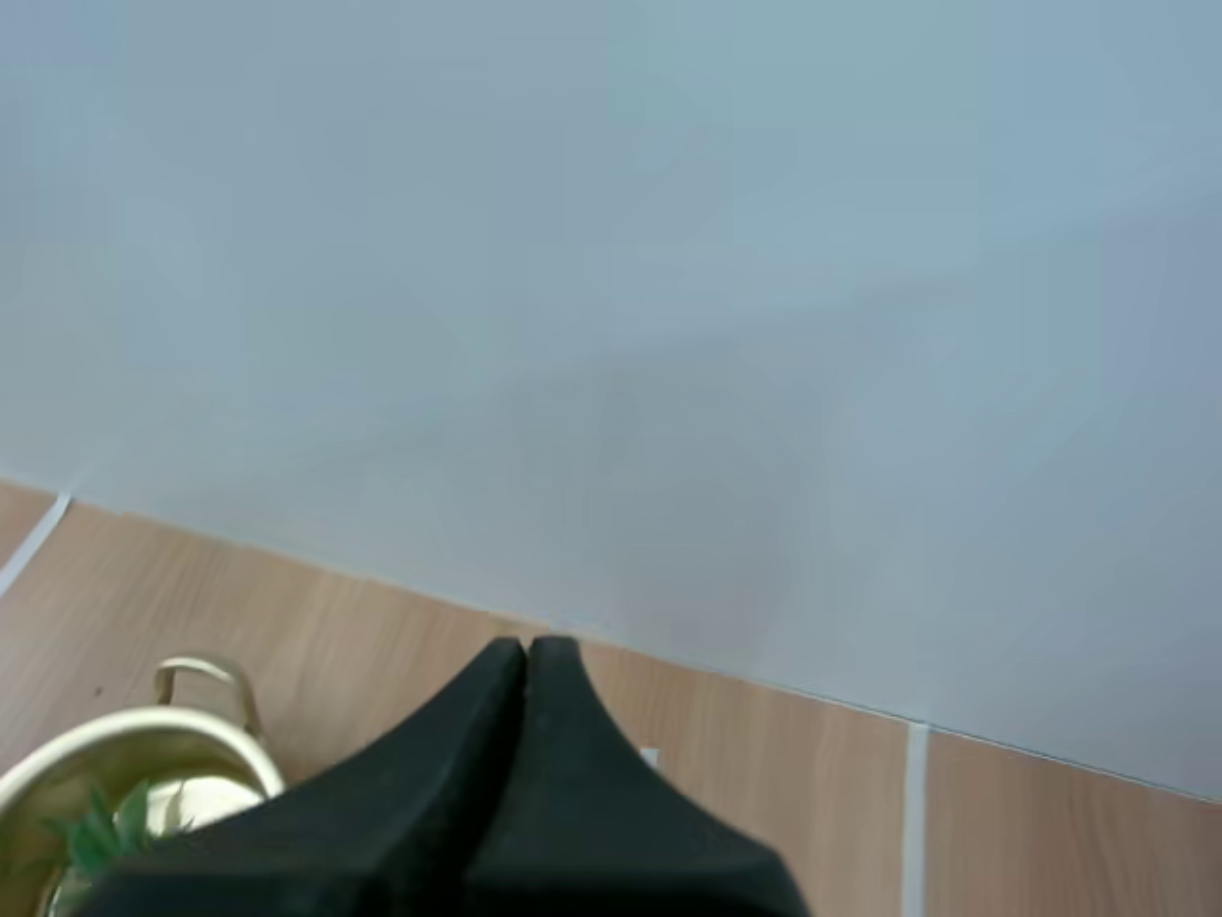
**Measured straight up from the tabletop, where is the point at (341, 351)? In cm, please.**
About 25.2 centimeters

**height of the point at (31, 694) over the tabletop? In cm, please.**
About 0.0 centimeters

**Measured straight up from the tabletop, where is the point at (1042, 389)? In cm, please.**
About 31.2 centimeters

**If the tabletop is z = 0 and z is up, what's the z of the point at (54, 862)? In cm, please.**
About 6.1 centimeters

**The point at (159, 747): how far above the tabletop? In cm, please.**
About 7.3 centimeters

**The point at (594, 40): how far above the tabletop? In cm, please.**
About 39.2 centimeters

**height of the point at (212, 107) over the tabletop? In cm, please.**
About 35.5 centimeters

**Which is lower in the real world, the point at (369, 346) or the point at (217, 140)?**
The point at (369, 346)

